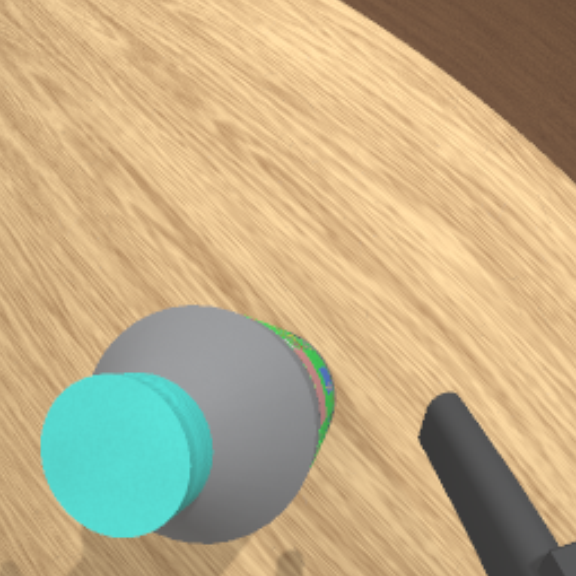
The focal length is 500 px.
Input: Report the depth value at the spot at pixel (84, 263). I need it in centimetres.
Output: 24 centimetres
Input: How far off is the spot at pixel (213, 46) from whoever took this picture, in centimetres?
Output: 25 centimetres
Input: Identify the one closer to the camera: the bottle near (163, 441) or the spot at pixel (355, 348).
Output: the bottle near (163, 441)
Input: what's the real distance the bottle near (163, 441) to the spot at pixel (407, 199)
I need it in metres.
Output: 0.17 metres
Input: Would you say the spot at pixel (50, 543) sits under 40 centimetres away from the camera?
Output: yes
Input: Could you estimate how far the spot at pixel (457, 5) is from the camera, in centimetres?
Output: 121 centimetres
